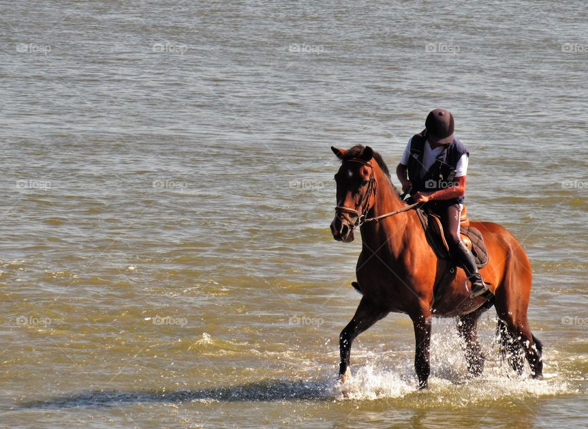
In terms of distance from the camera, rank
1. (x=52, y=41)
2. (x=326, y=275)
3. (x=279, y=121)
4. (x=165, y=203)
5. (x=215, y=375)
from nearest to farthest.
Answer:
(x=215, y=375) < (x=326, y=275) < (x=165, y=203) < (x=279, y=121) < (x=52, y=41)

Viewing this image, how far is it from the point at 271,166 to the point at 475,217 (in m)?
6.12

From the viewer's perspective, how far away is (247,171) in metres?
36.5

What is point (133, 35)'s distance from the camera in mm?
56760

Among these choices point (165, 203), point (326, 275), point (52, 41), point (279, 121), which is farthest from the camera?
point (52, 41)

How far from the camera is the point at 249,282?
26029 mm

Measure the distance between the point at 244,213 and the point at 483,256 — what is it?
1317 centimetres

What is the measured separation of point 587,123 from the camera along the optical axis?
4410 centimetres

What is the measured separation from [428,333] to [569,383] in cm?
217

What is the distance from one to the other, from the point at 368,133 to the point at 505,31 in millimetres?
20845

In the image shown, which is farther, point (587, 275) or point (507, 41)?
point (507, 41)

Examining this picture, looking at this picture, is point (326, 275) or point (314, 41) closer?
point (326, 275)

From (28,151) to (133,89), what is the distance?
375 inches

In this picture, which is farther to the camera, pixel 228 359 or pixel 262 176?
pixel 262 176

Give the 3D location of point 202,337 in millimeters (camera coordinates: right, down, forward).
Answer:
(-973, 1315, 21965)

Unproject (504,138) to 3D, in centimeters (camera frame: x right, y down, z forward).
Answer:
(427, -155, 4179)

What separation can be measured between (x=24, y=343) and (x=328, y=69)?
102 ft

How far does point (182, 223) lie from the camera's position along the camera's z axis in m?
30.7

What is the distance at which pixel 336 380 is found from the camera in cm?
1931

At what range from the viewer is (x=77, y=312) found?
23434 mm

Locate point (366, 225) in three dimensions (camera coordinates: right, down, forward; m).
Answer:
(0.62, 0.09, 17.64)

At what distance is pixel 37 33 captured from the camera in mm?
55665

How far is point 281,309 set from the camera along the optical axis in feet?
79.6
